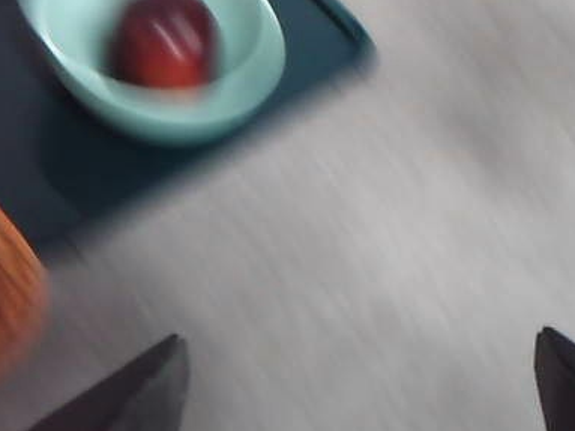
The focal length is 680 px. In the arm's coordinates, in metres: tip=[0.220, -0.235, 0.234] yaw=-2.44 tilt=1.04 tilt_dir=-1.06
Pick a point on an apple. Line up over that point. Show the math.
Apple: at (164, 39)
Spot straight below the gripper: below the image
Error right in the image ≈ -0.062 m
Error up in the image ≈ 0.224 m
Image right, in the arm's axes = (cos(yaw), sin(yaw)) = (cos(-2.44), sin(-2.44)) = (-0.764, -0.645)
Image up, in the arm's axes = (-sin(yaw), cos(yaw)) = (0.645, -0.764)
Move = error right * image right + error up * image up = -0.062 * (-0.764, -0.645) + 0.224 * (0.645, -0.764) = (0.192, -0.131) m
Target = tip + move = (0.220, -0.235) + (0.192, -0.131) = (0.412, -0.366) m
Distance to move = sqrt(0.192^2 + (-0.131)^2) = 0.232 m
Already lined up (within 0.02 m)? 0.232 >= 0.02, so no
